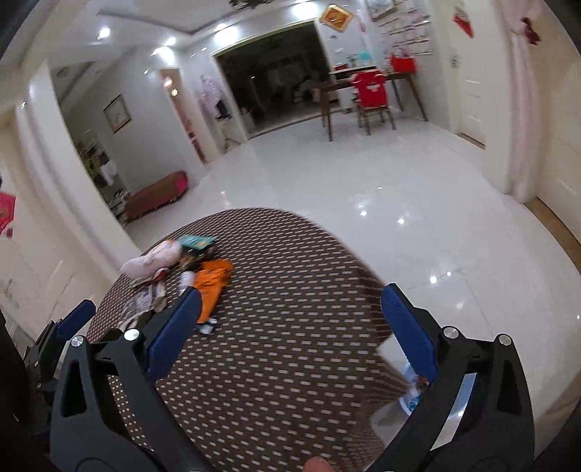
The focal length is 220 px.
Looking at this photo, what's the depth of pixel x=331, y=97? Measure in feet. Roughly is fine. Spell it out.
Answer:
Fourteen feet.
pixel x=148, y=239 further from lens than pixel x=134, y=199
(Y/N)
Answer:
N.
Estimate the true distance between pixel x=148, y=239 and pixel x=331, y=97. Measure in feet. Roughly is fine. Spell it out.
Answer:
Fourteen feet.
From where this photo was taken, how far away is pixel x=422, y=133? Measure in feet. Roughly is fine. Spell it out.
Answer:
Eight feet.
depth of pixel x=392, y=142
Measure in feet. Roughly is fine. Spell it out.
Answer:
Eight feet.
Estimate how far pixel x=255, y=172 lies from pixel x=134, y=199 in the physical scene. Measure in feet. Roughly is fine. Spell it out.
Answer:
Seven feet.
distance camera pixel x=255, y=172
Measure in feet. Roughly is fine. Spell it out.
Answer:
Nine feet.
